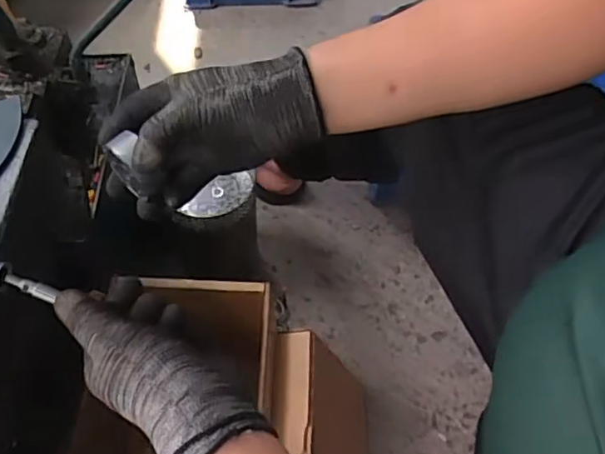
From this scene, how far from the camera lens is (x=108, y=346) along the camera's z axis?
361mm

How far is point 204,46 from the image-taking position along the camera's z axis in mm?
1236

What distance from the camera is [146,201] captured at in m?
0.46

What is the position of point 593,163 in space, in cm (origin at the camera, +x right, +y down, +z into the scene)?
(21.7, -5.1, 49.6)

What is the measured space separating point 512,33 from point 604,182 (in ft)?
0.48

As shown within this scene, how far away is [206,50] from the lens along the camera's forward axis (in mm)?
1234

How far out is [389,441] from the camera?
0.84 meters

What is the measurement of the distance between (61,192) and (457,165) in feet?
1.23

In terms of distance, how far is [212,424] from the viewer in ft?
1.10

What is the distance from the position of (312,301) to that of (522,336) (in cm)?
52.2

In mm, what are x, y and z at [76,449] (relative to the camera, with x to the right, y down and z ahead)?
(-272, 262, 727)

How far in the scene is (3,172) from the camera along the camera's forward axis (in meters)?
0.48

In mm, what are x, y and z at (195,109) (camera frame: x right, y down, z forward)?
(-75, -81, 407)

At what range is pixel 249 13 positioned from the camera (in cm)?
128.6

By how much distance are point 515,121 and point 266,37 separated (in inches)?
34.07

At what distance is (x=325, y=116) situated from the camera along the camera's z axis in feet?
1.46
